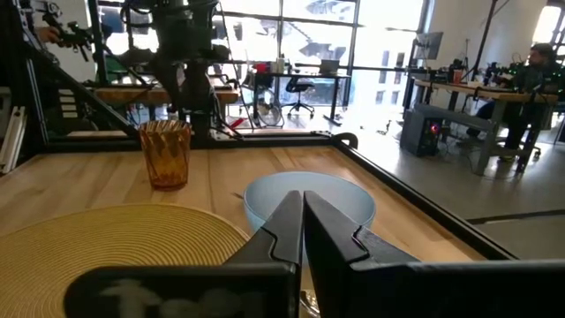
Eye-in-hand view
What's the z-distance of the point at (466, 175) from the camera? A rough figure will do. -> 284 centimetres, roughly.
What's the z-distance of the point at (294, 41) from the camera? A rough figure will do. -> 426 centimetres, roughly.
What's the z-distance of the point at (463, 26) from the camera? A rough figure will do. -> 364 centimetres, roughly.
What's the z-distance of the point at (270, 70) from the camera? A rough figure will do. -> 386 centimetres, roughly.
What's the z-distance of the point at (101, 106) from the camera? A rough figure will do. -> 64 centimetres, roughly.
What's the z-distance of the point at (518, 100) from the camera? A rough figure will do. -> 252 centimetres, roughly.
